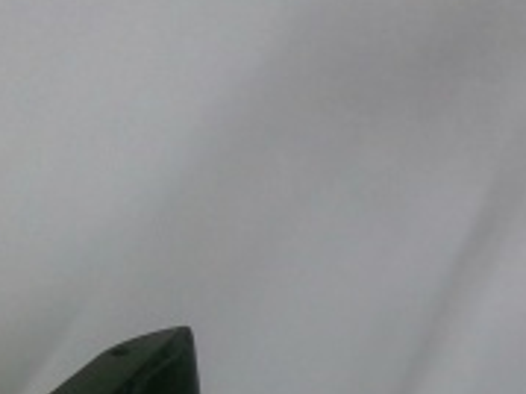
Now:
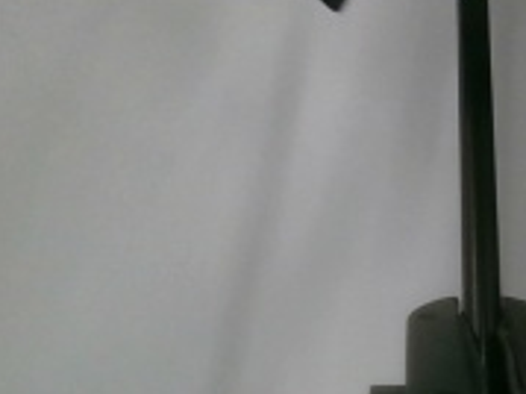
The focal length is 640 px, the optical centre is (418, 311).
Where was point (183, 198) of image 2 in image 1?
[400, 321]
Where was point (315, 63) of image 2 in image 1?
[505, 235]
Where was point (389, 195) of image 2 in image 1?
out of view
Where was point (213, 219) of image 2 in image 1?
[419, 338]
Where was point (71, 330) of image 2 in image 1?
out of view
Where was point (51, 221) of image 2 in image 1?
[310, 327]
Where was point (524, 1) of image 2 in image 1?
out of view
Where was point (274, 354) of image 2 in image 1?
out of view
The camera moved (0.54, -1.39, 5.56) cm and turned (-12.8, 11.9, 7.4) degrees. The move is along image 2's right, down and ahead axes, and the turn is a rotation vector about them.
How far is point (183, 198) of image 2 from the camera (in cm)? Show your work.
In image 1: (400, 321)
Lens distortion: small
With the camera's turn undone = (400, 321) rotated by (12.8, -11.9, -7.4) degrees = (254, 185)
Disparity in x = 254 - 183 = 71 px
Pixels from centre = 254 - 418 = -164 px
Depth = (focal length * move right - pixels from centre * move ahead) / disparity = (640 * 0.54 - (-164) * 5.56) / 71 = (345.6 - (-911.84)) / 71 = 1257.44 / 71 = 17.7 cm
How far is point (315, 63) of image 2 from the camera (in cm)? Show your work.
In image 1: (505, 235)
Lens distortion: small
With the camera's turn undone = (505, 235) rotated by (12.8, -11.9, -7.4) degrees = (352, 82)
Disparity in x = 352 - 315 = 37 px
Pixels from centre = 352 - 418 = -66 px
Depth = (focal length * move right - pixels from centre * move ahead) / disparity = (640 * 0.54 - (-66) * 5.56) / 37 = (345.6 - (-366.96)) / 37 = 712.56 / 37 = 19.3 cm
